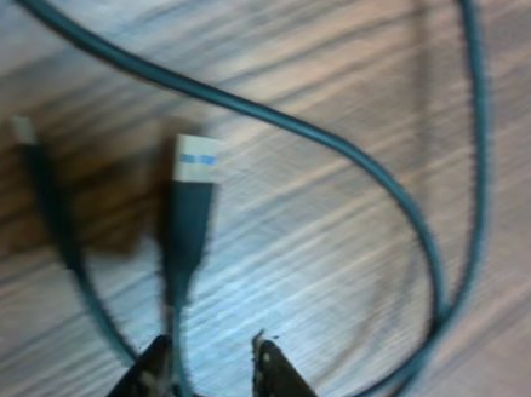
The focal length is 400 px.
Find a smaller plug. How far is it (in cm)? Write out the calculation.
Position in the image: (24, 131)
Opposite edges: (20, 116), (79, 280)
Apparent size = sqrt((79 - 20)^2 + (280 - 116)^2) = 174 px
Real size ≈ 4.7 cm
Distance from the camera = focal length * real size / apparent size = 400 * 4.7 / 174 = 10.8 cm
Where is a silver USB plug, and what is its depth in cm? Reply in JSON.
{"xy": [193, 164], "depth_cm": 10.7}
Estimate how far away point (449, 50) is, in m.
0.126
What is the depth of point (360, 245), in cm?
13.8
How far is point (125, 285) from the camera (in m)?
0.119
